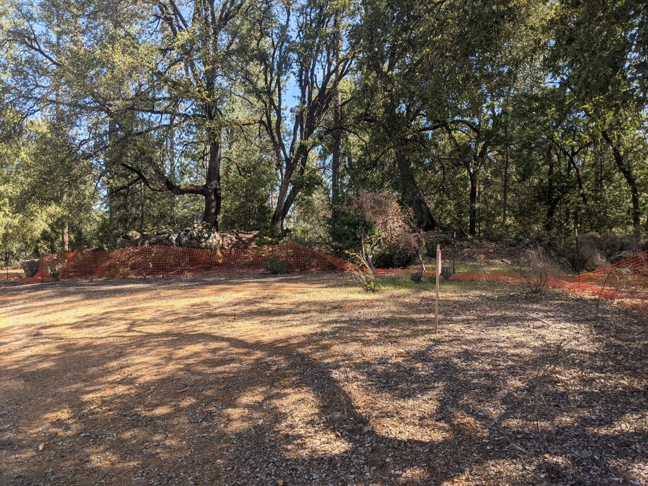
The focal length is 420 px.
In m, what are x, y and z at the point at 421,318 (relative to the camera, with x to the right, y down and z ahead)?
(1.72, 1.34, 7.37)

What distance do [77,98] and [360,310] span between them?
47.4 feet

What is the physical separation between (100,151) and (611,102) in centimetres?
1707

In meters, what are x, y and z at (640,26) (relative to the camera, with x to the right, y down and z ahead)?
(4.45, -3.05, 5.86)

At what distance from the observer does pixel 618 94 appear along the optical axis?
21.9 feet

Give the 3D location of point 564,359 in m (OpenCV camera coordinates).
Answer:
(2.78, 1.35, 4.81)

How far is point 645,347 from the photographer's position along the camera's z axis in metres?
5.06

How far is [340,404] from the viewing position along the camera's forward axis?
4246 mm

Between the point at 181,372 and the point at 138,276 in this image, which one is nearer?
the point at 181,372

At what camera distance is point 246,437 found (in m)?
3.80

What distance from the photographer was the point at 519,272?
1053 centimetres

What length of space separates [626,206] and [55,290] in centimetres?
2785

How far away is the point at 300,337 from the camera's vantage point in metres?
6.62

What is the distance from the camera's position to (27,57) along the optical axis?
1917cm

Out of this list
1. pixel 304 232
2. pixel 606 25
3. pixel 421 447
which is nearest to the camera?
pixel 421 447

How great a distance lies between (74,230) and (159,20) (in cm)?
1279

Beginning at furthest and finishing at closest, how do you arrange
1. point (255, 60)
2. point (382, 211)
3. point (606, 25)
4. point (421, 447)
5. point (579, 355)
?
1. point (255, 60)
2. point (382, 211)
3. point (606, 25)
4. point (579, 355)
5. point (421, 447)

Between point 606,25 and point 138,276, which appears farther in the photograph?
point 138,276

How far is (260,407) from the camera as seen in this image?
434 centimetres

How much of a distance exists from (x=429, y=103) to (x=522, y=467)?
8.42 metres

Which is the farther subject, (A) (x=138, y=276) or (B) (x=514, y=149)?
(B) (x=514, y=149)

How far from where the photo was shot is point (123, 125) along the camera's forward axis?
1602 cm

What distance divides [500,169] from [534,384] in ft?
71.6
